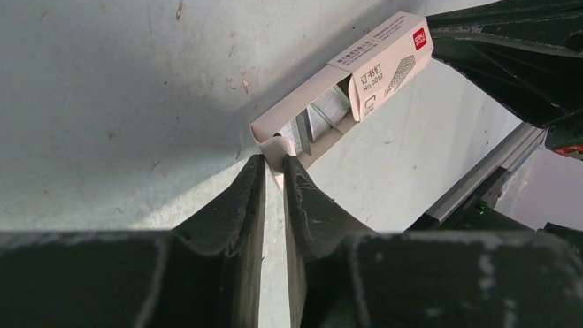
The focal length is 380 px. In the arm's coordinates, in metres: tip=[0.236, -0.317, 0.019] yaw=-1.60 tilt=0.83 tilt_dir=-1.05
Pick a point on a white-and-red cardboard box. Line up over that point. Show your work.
White-and-red cardboard box: pixel (383, 60)
Going straight down, the gripper lands at: (252, 149)
Gap right in the picture ≈ 0.057 m
Gap up in the picture ≈ 0.030 m
Picture right, in the arm's axes = (cos(yaw), sin(yaw)) = (cos(-1.60), sin(-1.60)) = (-0.029, -1.000)
Picture up, in the arm's axes = (-sin(yaw), cos(yaw)) = (1.000, -0.029)
Move = gap right × picture right + gap up × picture up = 0.057 × (-0.029, -1.000) + 0.030 × (1.000, -0.029) = (0.028, -0.058) m
Target = tip + move = (0.236, -0.317) + (0.028, -0.058) = (0.264, -0.375) m
Length of the move = √(0.028² + (-0.058)²) = 0.064 m
Lined up to begin with (within 0.02 m)? 0.064 ≥ 0.02, so no
